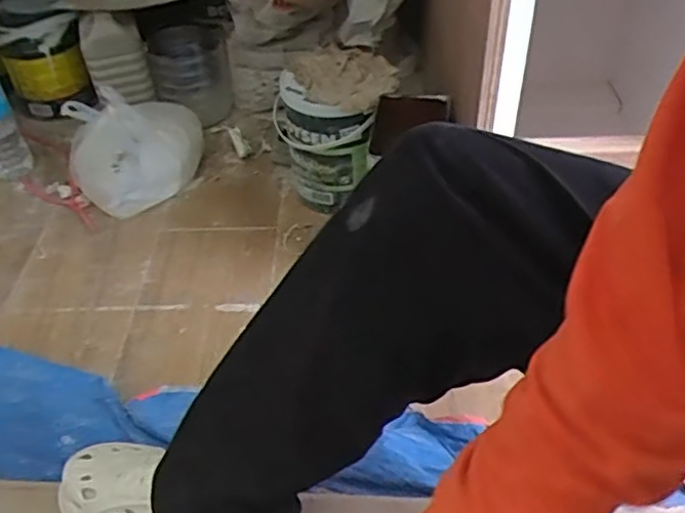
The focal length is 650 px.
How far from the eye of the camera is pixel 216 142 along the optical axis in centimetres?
132.0

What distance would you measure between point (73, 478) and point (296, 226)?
21.10 inches

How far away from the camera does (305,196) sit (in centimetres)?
113.2

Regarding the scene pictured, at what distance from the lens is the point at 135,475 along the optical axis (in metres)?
0.66

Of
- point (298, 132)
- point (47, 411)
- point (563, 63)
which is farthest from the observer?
point (563, 63)

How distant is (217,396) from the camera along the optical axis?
604 millimetres

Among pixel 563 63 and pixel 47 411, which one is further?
pixel 563 63

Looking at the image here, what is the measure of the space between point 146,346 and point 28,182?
51.8cm

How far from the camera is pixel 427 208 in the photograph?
488mm

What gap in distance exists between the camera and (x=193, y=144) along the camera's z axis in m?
1.17

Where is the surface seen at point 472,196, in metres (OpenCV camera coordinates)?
(0.097, -0.045, 0.488)

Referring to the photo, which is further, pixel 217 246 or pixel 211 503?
pixel 217 246

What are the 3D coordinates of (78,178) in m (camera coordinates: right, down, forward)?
(-0.478, -0.141, 1.181)

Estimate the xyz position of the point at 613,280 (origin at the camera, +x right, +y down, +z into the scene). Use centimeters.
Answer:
(12.2, 1.0, 29.4)

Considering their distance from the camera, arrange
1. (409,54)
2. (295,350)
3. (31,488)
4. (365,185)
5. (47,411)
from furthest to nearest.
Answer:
(409,54), (47,411), (31,488), (295,350), (365,185)

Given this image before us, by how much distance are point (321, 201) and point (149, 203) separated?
0.996 ft

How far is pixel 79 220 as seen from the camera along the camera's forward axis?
115.0 cm

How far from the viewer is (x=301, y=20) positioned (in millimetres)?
1239

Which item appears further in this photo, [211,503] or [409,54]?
[409,54]

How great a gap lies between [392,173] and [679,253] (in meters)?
0.23

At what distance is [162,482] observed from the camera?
621mm

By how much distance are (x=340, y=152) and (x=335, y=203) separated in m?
0.11

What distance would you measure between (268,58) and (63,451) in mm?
828
